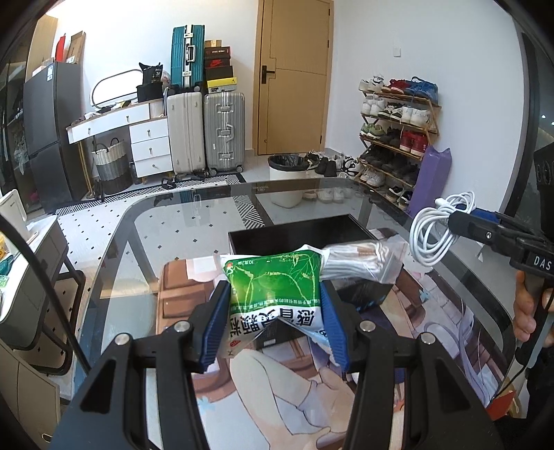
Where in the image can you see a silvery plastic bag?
(360, 263)

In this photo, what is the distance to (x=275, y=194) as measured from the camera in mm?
545

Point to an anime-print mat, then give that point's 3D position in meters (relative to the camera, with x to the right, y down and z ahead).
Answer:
(277, 381), at (0.001, 0.149, 0.171)

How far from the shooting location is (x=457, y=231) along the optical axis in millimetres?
124

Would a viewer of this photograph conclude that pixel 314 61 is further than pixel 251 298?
Yes

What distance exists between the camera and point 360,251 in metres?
0.22

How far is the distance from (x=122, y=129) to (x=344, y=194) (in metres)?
2.15

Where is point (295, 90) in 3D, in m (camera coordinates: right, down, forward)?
(0.216, -1.584, 2.038)

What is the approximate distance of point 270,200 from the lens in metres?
0.52

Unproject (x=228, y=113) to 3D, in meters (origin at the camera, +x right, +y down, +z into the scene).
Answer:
(-0.392, -0.955, 1.531)

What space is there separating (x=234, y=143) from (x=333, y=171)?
92.5 centimetres

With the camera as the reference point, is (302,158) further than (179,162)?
No

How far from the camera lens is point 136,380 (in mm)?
51

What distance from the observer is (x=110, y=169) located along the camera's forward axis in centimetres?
138.6

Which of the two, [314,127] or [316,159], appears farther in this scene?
[314,127]

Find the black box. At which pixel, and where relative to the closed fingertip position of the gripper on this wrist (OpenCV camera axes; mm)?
[298,235], offset (30, -27, 152)

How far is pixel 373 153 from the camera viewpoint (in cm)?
165.6

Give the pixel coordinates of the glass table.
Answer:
(180, 215)

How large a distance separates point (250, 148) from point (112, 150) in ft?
4.91

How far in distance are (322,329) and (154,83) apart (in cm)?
194.3

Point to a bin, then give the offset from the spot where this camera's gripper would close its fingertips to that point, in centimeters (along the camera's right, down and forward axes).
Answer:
(284, 171), offset (4.6, -36.9, 104.8)

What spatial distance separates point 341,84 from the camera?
1940 mm

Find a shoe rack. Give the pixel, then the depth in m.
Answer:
(395, 138), 1.356 m
